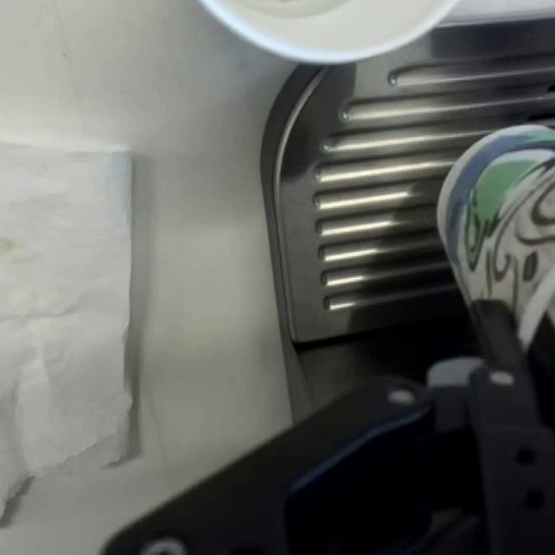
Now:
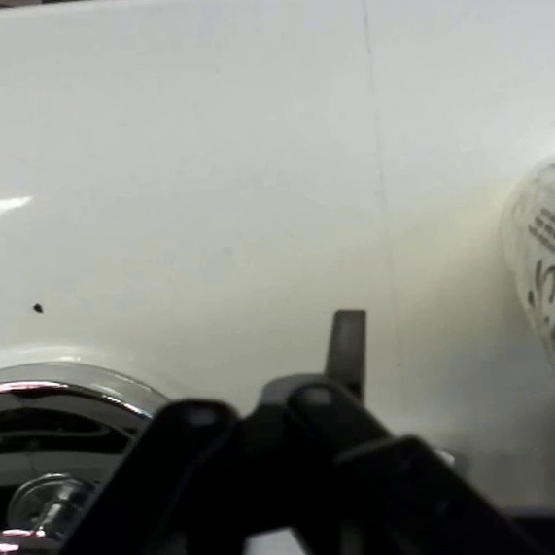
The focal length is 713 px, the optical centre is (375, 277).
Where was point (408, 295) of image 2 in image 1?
out of view
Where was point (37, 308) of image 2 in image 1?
out of view
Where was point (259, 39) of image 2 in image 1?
out of view
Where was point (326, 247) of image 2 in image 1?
out of view
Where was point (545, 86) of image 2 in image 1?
out of view
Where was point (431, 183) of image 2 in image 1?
out of view
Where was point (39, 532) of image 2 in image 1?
out of view
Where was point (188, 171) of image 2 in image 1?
out of view
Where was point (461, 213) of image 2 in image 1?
out of view
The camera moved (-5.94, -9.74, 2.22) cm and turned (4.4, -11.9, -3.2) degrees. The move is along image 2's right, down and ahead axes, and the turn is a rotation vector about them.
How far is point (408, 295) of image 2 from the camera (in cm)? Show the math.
In image 1: out of view, so can't triangulate
Estimated depth ~ 25.7 cm
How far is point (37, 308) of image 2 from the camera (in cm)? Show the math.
In image 1: out of view, so can't triangulate
Estimated depth ~ 25.0 cm
